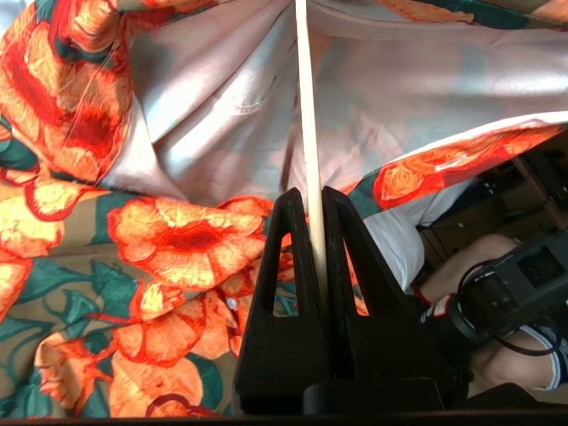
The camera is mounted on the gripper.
the surface at [142, 362] z-depth: 31.6 centimeters
measured depth of the surface at [210, 352]: 36.2 centimeters
depth reading for the surface at [504, 236]: 143.5 centimeters
depth order the surface at [464, 332] vs the surface at [493, 195] - farther: The surface at [493, 195]
